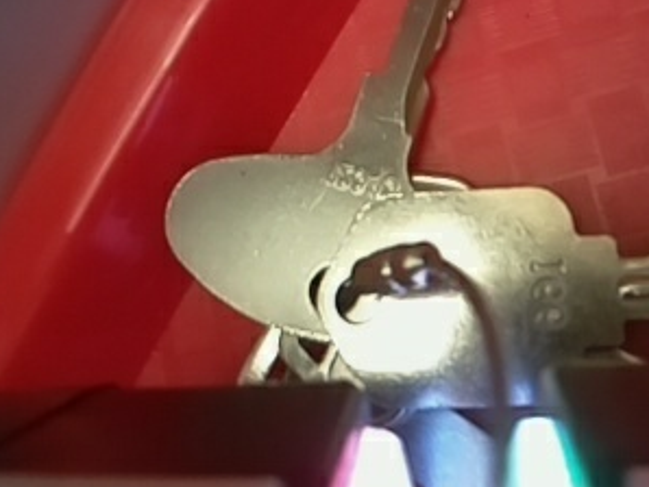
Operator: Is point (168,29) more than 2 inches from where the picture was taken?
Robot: Yes
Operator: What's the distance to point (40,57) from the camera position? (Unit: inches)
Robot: Approx. 3.2 inches
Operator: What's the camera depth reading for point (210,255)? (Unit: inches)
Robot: Approx. 3.3 inches
